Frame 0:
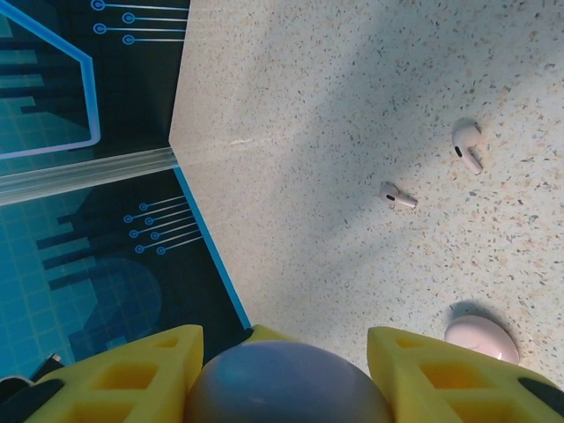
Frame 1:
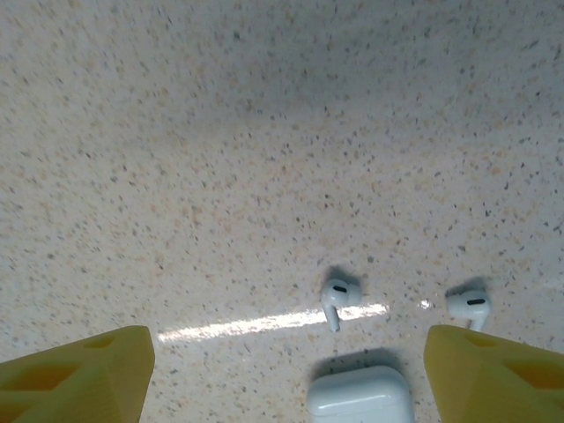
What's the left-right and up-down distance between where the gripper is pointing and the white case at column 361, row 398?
right: 1.7 inches and down: 4.3 inches
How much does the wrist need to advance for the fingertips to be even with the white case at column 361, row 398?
2.4 inches
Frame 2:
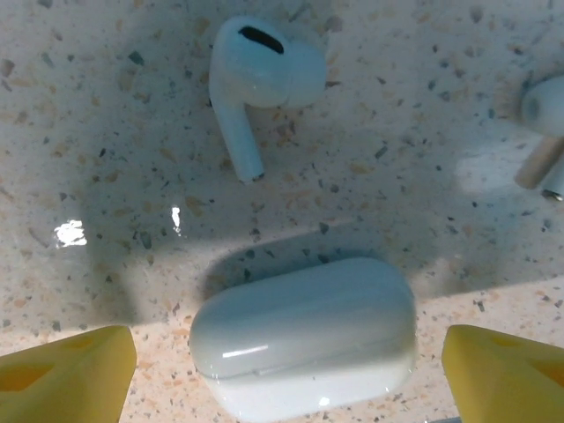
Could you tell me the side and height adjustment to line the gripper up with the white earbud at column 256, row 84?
left: 0.3 inches and up: 2.6 inches
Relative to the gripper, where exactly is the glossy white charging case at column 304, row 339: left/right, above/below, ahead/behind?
right: 0.2 inches, up: 0.3 inches and back: 0.2 inches
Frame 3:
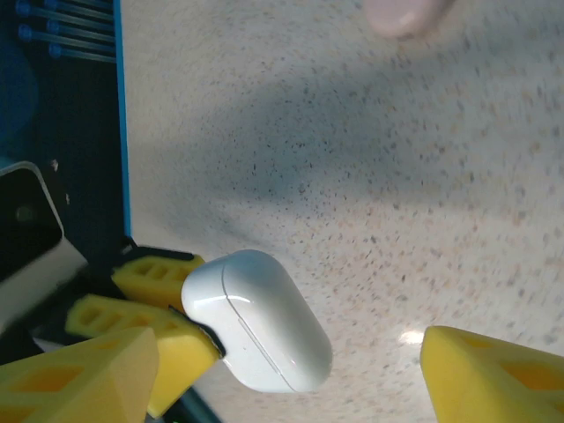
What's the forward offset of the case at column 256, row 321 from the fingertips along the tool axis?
0.7 inches
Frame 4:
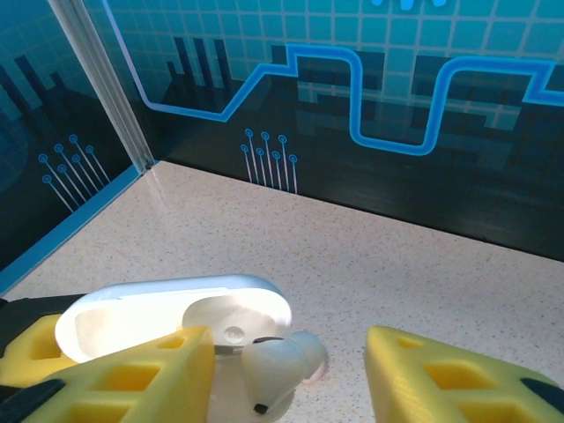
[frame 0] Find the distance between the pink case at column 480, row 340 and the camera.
9.4 inches
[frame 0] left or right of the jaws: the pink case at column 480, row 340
right
